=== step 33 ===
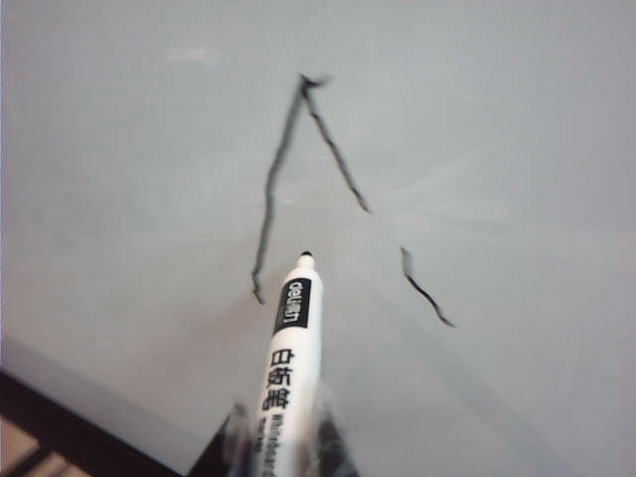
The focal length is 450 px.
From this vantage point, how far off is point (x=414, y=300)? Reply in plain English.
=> 18.7 centimetres from the camera.
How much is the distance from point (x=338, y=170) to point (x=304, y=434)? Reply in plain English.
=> approx 10.5 centimetres
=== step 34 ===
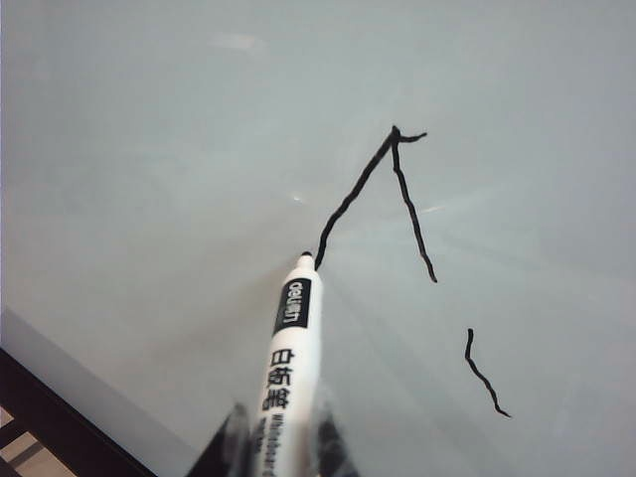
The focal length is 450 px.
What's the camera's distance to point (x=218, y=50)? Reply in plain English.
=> The depth is 17.6 centimetres.
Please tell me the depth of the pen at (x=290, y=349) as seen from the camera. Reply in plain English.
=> 12.0 centimetres.
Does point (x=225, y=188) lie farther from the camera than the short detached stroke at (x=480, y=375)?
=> Yes
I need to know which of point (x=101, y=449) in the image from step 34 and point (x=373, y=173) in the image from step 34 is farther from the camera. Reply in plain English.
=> Point (x=101, y=449) in the image from step 34 is further.
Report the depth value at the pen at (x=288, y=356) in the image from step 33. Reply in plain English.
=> It's 12.3 centimetres away.
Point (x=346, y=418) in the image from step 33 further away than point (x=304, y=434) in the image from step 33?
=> Yes
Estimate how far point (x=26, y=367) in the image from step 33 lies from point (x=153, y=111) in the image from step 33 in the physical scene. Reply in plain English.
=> Around 37.0 centimetres, point to point.
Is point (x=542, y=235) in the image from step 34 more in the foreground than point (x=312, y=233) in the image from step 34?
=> Yes
